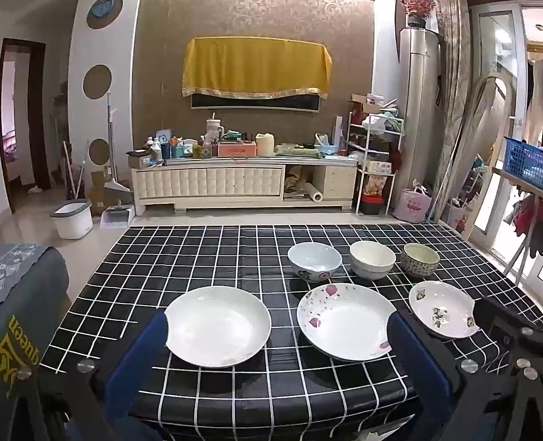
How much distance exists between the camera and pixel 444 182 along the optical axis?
6.161 feet

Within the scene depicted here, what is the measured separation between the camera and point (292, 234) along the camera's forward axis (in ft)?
2.416

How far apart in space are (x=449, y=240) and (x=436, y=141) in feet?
5.255

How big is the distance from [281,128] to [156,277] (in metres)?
1.800

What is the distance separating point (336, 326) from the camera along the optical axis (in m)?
0.418

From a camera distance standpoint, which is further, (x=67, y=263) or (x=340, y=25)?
(x=340, y=25)

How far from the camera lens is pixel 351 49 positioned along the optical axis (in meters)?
1.815

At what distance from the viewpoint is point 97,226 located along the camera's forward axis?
5.337 feet

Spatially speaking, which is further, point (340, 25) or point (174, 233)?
point (340, 25)

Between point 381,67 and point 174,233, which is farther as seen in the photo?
point 381,67

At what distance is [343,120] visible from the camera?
6.820 ft

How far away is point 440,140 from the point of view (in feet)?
6.144

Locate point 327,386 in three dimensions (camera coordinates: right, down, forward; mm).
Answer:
(80, 237, 309)

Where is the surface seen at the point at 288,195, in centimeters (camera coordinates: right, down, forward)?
(13.7, -20.1, 204.4)

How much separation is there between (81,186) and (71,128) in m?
0.561

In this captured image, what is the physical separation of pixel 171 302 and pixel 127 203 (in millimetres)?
1630

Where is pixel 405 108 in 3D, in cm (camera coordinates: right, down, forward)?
(111.1, -94.9, 180.9)

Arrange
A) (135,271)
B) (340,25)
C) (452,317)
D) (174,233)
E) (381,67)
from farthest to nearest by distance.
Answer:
(381,67), (340,25), (174,233), (135,271), (452,317)

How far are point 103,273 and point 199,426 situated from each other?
0.428 m

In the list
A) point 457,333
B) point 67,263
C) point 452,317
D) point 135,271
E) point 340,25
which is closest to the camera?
point 457,333

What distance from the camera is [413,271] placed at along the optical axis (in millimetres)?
542

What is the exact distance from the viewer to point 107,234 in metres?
1.539

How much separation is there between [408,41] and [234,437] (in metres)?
2.559
